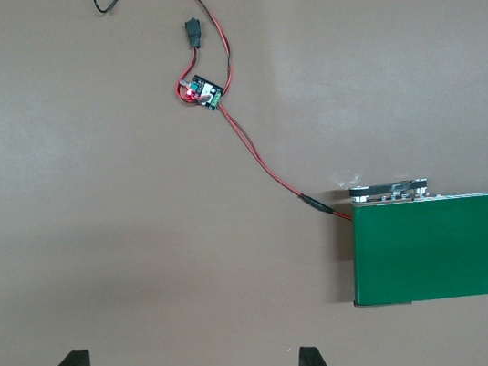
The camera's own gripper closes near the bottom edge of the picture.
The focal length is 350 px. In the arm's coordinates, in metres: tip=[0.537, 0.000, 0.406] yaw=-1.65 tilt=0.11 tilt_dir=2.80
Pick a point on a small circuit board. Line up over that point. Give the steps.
Small circuit board: pixel (209, 93)
Going straight down, the gripper lands at: (219, 213)
Offset right in the picture ≈ -0.012 m
Offset up in the picture ≈ 0.183 m
Picture right, in the arm's axes = (cos(yaw), sin(yaw)) = (cos(-1.65), sin(-1.65)) = (-0.079, -0.997)
Picture up, in the arm's axes = (-sin(yaw), cos(yaw)) = (0.997, -0.079)
Move = offset right × picture right + offset up × picture up = -0.012 × (-0.079, -0.997) + 0.183 × (0.997, -0.079) = (0.183, -0.002) m
Goal = tip + move = (0.537, 0.000) + (0.183, -0.002) = (0.720, -0.002) m
Distance to move = √(0.183² + (-0.002)²) = 0.183 m
Lined up before moving (within 0.02 m)? 0.183 ≥ 0.02, so no
